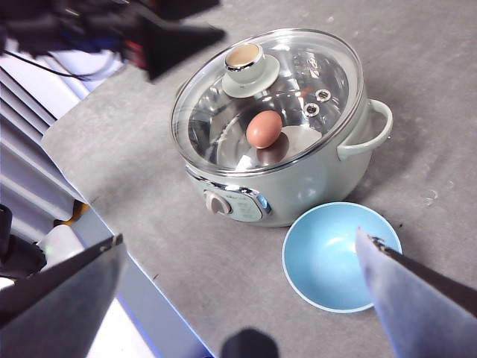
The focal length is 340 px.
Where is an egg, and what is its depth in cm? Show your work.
Location: (264, 130)
Edge pixels: (263, 111), (263, 148)
Apparent span = 148 - 111 = 37 px
Physical span ~ 5.0 cm
Distance = focal length * physical span / apparent span = 340 * 5.0 / 37 = 45.9 cm
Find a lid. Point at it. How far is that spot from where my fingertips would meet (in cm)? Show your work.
Where the fingertips would meet: pixel (244, 242), depth ~ 13.4 cm
Lid: pixel (299, 74), depth ~ 45.4 cm
Forward = object depth - fingertip depth = 45.4 - 13.4 = 32.0 cm
Right of the fingertips ~ 7.4 cm
Down from the fingertips ~ -16.6 cm
Total distance = sqrt(forward**2 + right**2 + down**2) = sqrt(32.0**2 + 7.4**2 + (-16.6)**2) = 36.8 cm
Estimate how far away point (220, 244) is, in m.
0.47
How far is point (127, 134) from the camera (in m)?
0.69
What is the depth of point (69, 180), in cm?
66.5
